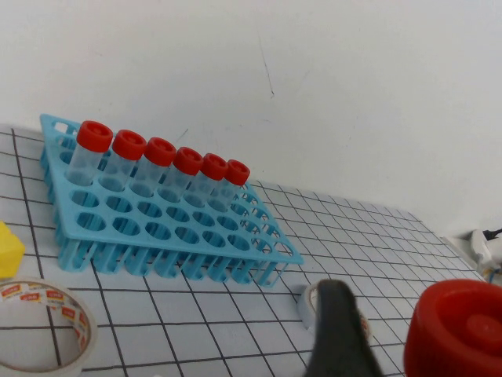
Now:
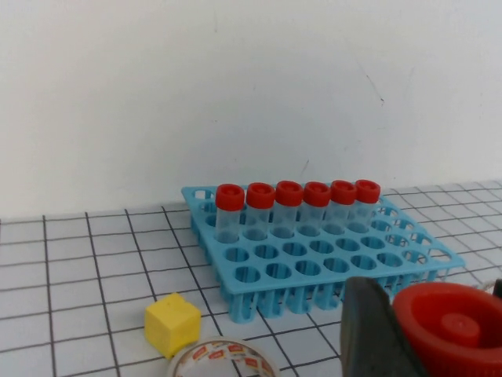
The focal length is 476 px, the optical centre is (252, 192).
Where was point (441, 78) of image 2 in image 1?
[329, 91]
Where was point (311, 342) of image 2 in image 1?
[139, 306]
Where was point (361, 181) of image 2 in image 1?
[234, 161]
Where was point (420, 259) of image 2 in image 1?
[265, 251]
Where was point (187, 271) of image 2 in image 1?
[22, 204]
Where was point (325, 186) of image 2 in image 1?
[199, 156]
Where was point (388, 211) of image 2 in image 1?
[250, 199]
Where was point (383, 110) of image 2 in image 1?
[271, 103]
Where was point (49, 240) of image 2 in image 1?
out of view
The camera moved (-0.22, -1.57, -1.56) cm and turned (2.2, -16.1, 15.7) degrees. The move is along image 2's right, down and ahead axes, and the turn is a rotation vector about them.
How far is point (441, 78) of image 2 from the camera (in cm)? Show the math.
Same point in image 1: (329, 91)
Lens distortion: small
Without the rotation = (329, 91) rotated by (-2.2, 16.1, -15.7) degrees = (442, 65)
Shift in y = 65 − 78 = -13 px
Pixels from centre = 65 − 192 = -127 px
Depth = (focal length × move down − pixels from centre × move ahead) / shift = (476 × (-1.57) − (-127) × (-1.56)) / (-13) = (-747.32 − 198.12) / (-13) = -945.44 / (-13) = 72.7 cm
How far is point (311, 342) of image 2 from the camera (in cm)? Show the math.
Same point in image 1: (139, 306)
Lens distortion: small
Without the rotation = (139, 306) rotated by (-2.2, 16.1, -15.7) degrees = (310, 331)
Shift in y = 331 − 342 = -11 px
Pixels from centre = 331 − 192 = 139 px
Depth = (focal length × move down − pixels from centre × move ahead) / shift = (476 × (-1.57) − 139 × (-1.56)) / (-11) = (-747.32 − (-216.84)) / (-11) = -530.48 / (-11) = 48.2 cm
